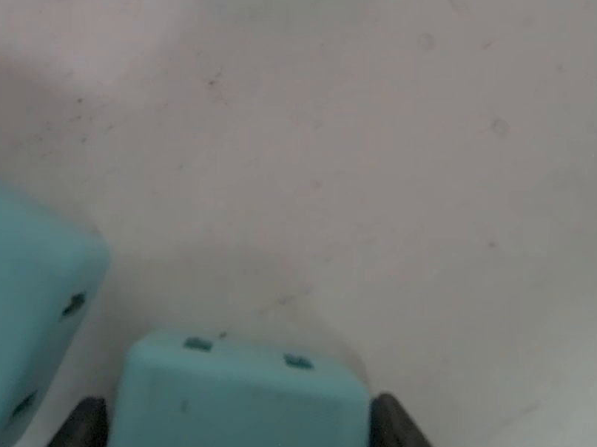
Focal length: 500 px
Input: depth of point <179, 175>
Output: Approx. 10.6 centimeters.
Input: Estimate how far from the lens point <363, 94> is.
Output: Approx. 11.0 centimeters.
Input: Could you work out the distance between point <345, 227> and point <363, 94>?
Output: Approx. 2.8 centimeters.
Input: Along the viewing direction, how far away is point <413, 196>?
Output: Approx. 11.1 centimeters.
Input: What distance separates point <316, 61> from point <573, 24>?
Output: Approx. 5.8 centimeters.
